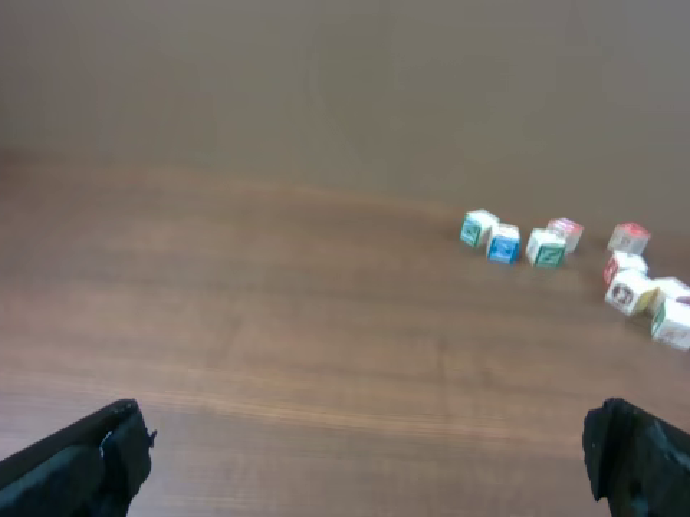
**Question:** From where this photo was taken, how far away is the lettered cube at (628, 239)? Tell me briefly.
**Answer:** Looks like 22 inches.

**Question:** Does the plain-faced cube at (546, 249) have a width larger than 1 inch? Write 1 for yes and 0 for no.
**Answer:** 1

**Question:** If you measured straight from the cream cube at (633, 289) to the plain-faced cube at (546, 249) with a ruler, what would you get? Tell me briefly.
**Answer:** I get 4 inches.

